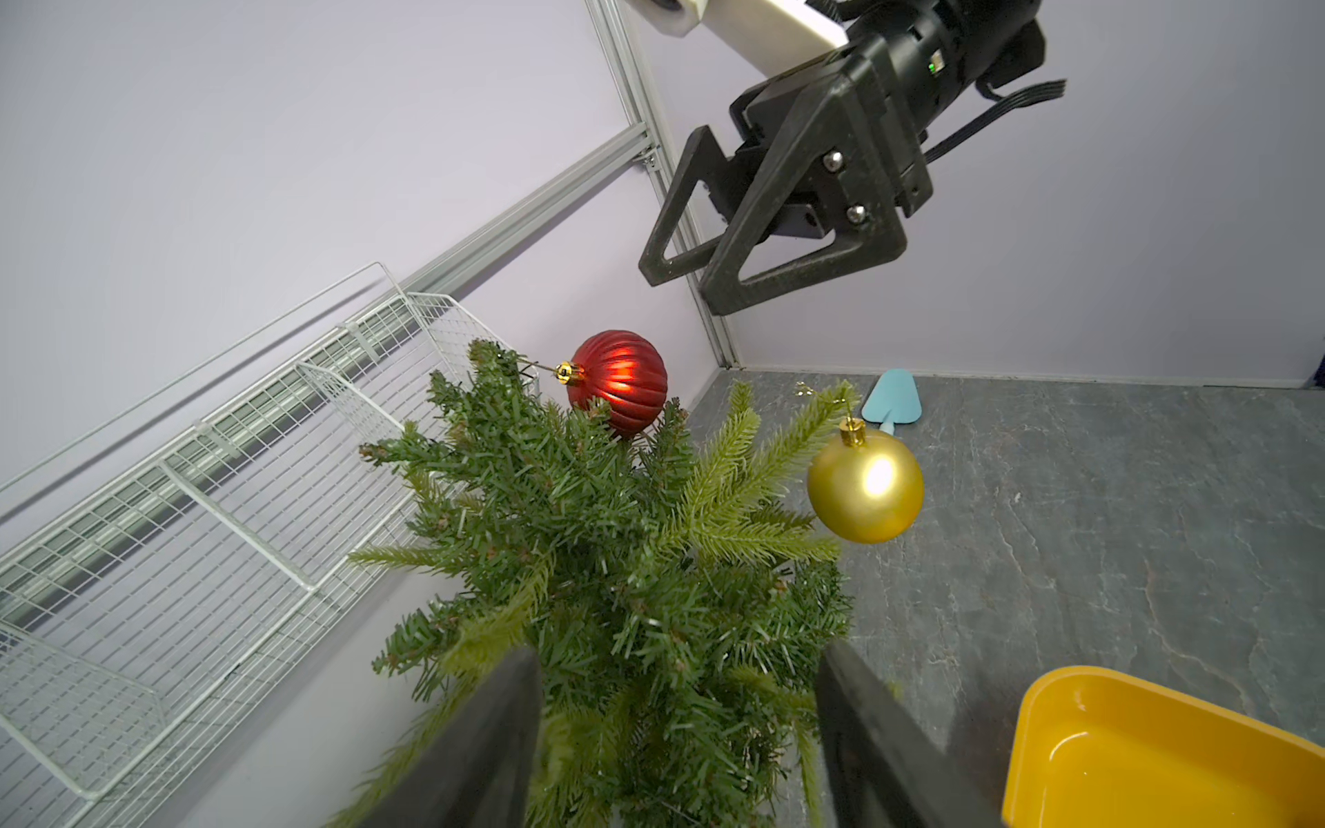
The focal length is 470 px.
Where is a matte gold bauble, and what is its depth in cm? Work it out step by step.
Position in the image: (867, 481)
Endpoints: (820, 451), (913, 521)
Apparent span = √((913 − 820)² + (521 − 451)²) = 116 px
True span ≈ 5.7 cm
Depth = focal length × true span / apparent span = 470 × 5.7 / 116 = 23.1 cm
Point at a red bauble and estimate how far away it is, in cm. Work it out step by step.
Position in the image: (614, 369)
Endpoints: (581, 344), (655, 417)
Apparent span = √((655 − 581)² + (417 − 344)²) = 104 px
True span ≈ 5.6 cm
Depth = focal length × true span / apparent span = 470 × 5.6 / 104 = 25.3 cm
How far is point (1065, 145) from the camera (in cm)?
46.9
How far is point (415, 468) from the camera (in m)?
0.197
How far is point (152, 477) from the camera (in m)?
0.347
